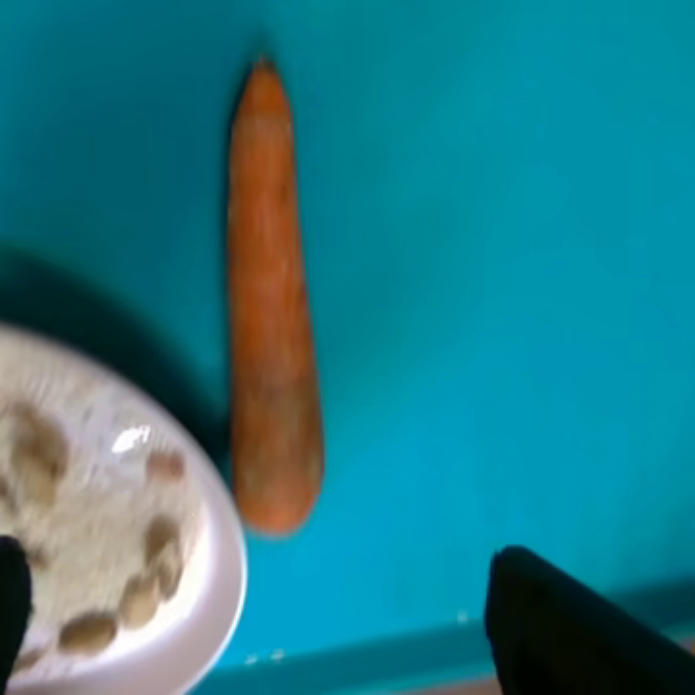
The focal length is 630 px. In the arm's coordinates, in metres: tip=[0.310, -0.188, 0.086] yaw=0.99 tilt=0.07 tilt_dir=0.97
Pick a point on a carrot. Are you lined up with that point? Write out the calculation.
Carrot: at (278, 417)
Going straight down, the gripper lands at: (236, 341)
Offset right in the image: about 0.011 m
Offset up in the image: about -0.020 m
Image right, in the arm's axes = (cos(yaw), sin(yaw)) = (cos(0.99), sin(0.99)) = (0.549, 0.836)
Image up, in the arm's axes = (-sin(yaw), cos(yaw)) = (-0.836, 0.549)
Move = offset right * image right + offset up * image up = 0.011 * (0.549, 0.836) + (-0.020) * (-0.836, 0.549) = (0.023, -0.002) m
New position = tip + move = (0.310, -0.188) + (0.023, -0.002) = (0.333, -0.190) m
Length of the move = sqrt(0.023^2 + (-0.002)^2) = 0.023 m
Lined up (within 0.02 m)? 0.023 >= 0.02, so no
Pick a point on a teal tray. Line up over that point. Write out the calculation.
Teal tray: at (587, 186)
Going straight down, the gripper lands at: (236, 341)
Offset right in the image: about 0.099 m
Offset up in the image: about 0.037 m
Image right, in the arm's axes = (cos(yaw), sin(yaw)) = (cos(0.99), sin(0.99)) = (0.549, 0.836)
Image up, in the arm's axes = (-sin(yaw), cos(yaw)) = (-0.836, 0.549)
Move = offset right * image right + offset up * image up = 0.099 * (0.549, 0.836) + 0.037 * (-0.836, 0.549) = (0.023, 0.103) m
New position = tip + move = (0.310, -0.188) + (0.023, 0.103) = (0.333, -0.085) m
Length of the move = sqrt(0.023^2 + 0.103^2) = 0.106 m
Lined up before moving (within 0.02 m)? 0.106 >= 0.02, so no
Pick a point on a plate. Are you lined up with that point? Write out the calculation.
Plate: at (157, 663)
Going straight down, the gripper lands at: (236, 341)
Offset right in the image: about -0.032 m
Offset up in the image: about -0.138 m
Image right, in the arm's axes = (cos(yaw), sin(yaw)) = (cos(0.99), sin(0.99)) = (0.549, 0.836)
Image up, in the arm's axes = (-sin(yaw), cos(yaw)) = (-0.836, 0.549)
Move = offset right * image right + offset up * image up = -0.032 * (0.549, 0.836) + (-0.138) * (-0.836, 0.549) = (0.098, -0.103) m
New position = tip + move = (0.310, -0.188) + (0.098, -0.103) = (0.408, -0.291) m
Length of the move = sqrt(0.098^2 + (-0.103)^2) = 0.142 m
Lined up (within 0.02 m)? 0.142 >= 0.02, so no
